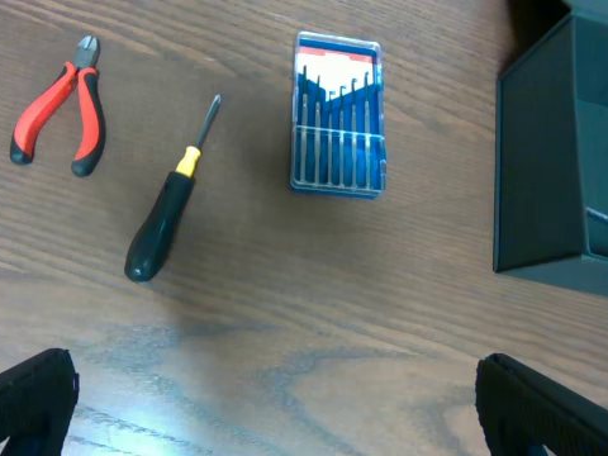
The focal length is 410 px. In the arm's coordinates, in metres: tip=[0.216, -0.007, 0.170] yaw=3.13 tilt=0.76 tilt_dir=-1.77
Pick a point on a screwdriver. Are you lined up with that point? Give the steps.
Screwdriver: pixel (150, 248)
Spot straight below the gripper: (227, 357)
Gap right in the image ≈ -0.054 m
Gap up in the image ≈ 0.066 m
Image right, in the arm's axes = (cos(yaw), sin(yaw)) = (cos(3.13), sin(3.13)) = (-1.000, 0.012)
Image up, in the arm's axes = (-sin(yaw), cos(yaw)) = (-0.012, -1.000)
Move = gap right · image right + gap up · image up = -0.054 · (-1.000, 0.012) + 0.066 · (-0.012, -1.000) = (0.053, -0.067) m
Target = tip + move = (0.216, -0.007) + (0.053, -0.067) = (0.269, -0.074) m
Distance to move = √(0.053² + (-0.067)²) = 0.085 m
Lined up (within 0.02 m)? 0.085 ≥ 0.02, so no
